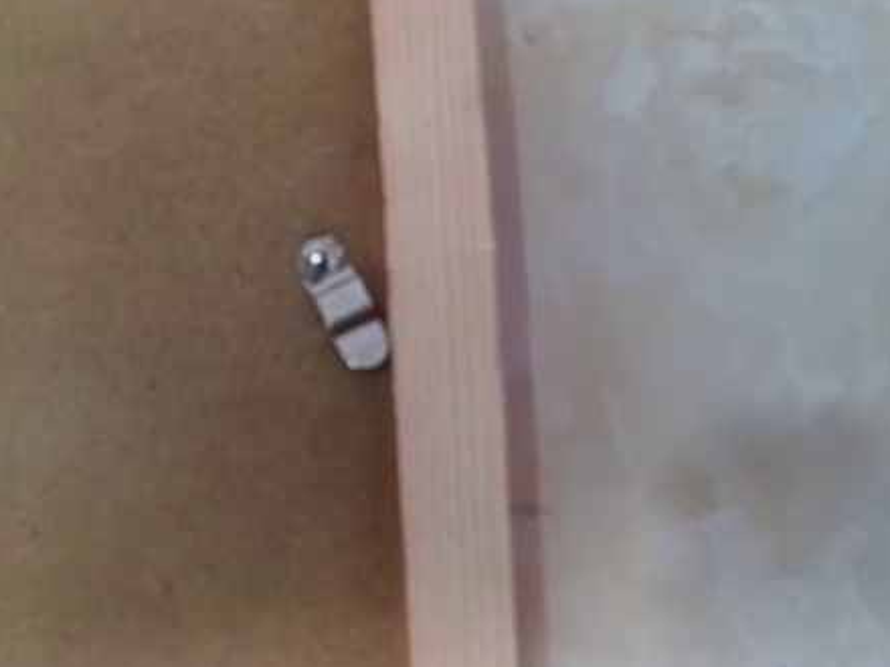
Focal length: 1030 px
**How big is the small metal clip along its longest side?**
Approx. 2.3 cm

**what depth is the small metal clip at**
Approx. 15.7 cm

